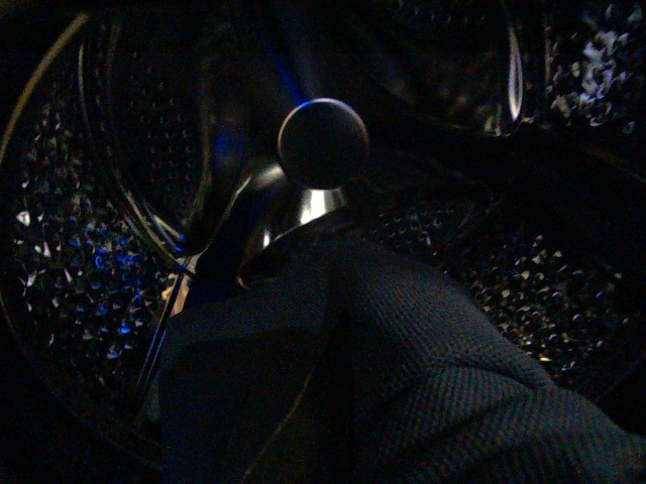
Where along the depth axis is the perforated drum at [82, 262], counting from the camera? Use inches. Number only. 14.8
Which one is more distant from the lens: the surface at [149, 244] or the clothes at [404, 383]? surface at [149, 244]
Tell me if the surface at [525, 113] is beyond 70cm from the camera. no
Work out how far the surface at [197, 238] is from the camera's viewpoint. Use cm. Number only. 52.6
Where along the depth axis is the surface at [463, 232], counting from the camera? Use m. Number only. 0.550
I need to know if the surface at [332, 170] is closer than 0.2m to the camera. no
